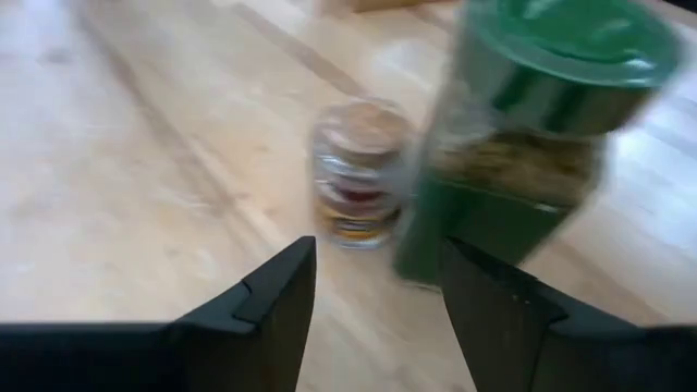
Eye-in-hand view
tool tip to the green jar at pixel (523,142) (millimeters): 51
